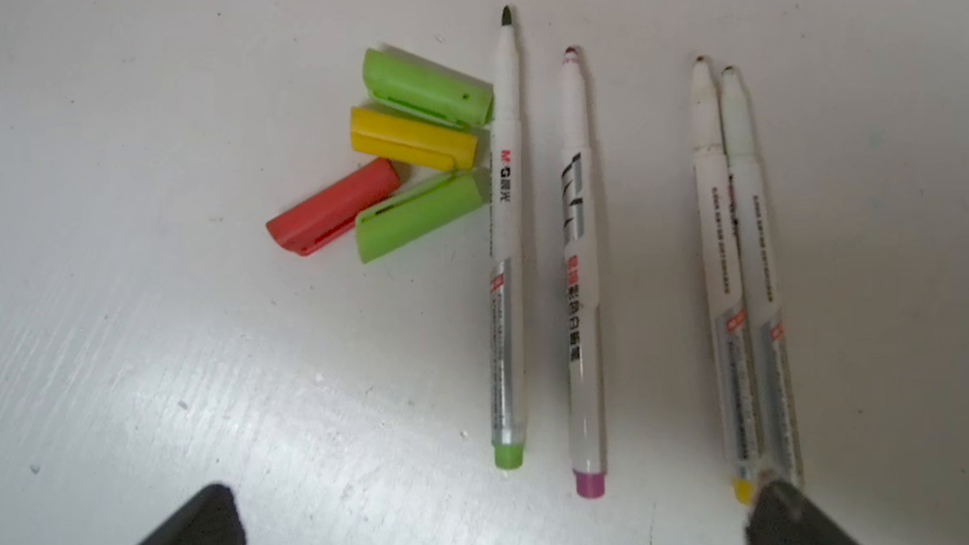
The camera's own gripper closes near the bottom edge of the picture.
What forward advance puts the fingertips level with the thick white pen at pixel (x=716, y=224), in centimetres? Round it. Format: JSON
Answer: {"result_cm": 9}
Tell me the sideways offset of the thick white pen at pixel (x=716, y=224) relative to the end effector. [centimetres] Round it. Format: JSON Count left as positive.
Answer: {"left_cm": -7}
